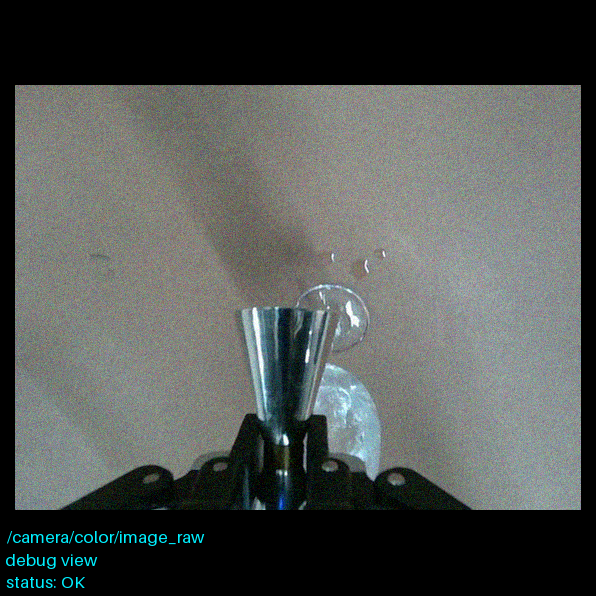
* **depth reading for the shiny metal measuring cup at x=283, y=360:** 134 mm
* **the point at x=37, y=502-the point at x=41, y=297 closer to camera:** the point at x=41, y=297
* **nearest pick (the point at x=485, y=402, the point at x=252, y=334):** the point at x=252, y=334
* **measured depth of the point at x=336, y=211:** 314 mm
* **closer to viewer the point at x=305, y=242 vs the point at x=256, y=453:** the point at x=256, y=453
